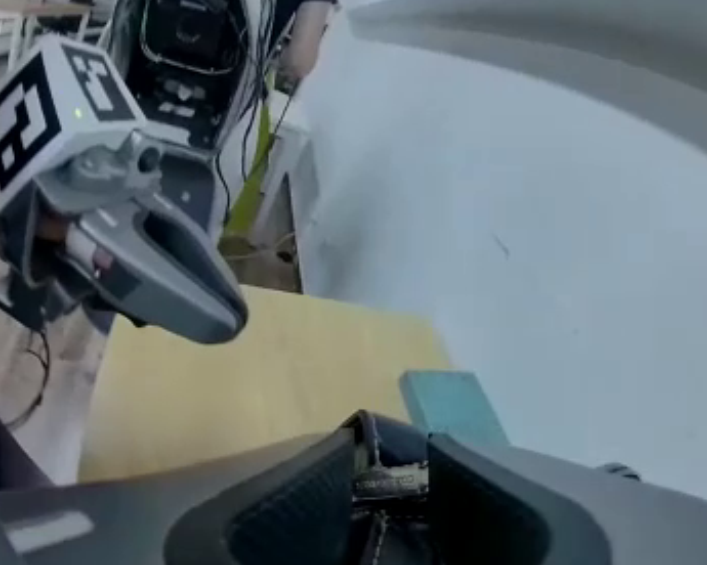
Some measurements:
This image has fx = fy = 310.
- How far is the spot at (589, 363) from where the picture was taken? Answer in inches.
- I'd estimate 14.7 inches.
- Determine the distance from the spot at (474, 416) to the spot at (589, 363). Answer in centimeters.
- My estimate is 20.7 centimeters.
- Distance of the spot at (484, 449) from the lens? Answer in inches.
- Depth: 3.4 inches.
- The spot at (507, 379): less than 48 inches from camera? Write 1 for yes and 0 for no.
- 1
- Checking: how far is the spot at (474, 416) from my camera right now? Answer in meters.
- I'd estimate 0.475 meters.
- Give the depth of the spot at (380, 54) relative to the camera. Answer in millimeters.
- About 1464 millimeters from the camera.
